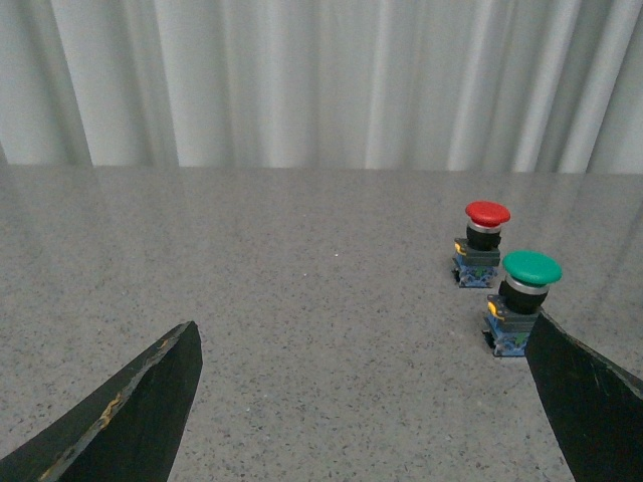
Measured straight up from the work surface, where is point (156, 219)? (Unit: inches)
Approximately 0.0 in
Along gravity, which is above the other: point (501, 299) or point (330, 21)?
Point (330, 21)
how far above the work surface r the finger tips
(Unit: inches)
Approximately 6.0 in
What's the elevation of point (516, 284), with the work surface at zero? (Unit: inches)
Approximately 2.5 in
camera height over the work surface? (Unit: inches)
Approximately 8.7 in
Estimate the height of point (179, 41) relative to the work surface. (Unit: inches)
Approximately 7.6 in
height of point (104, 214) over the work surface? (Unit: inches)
Approximately 0.0 in
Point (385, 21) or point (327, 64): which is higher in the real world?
Point (385, 21)
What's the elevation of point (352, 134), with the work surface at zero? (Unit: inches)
Approximately 2.2 in
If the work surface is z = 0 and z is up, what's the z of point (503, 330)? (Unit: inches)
Approximately 1.0 in
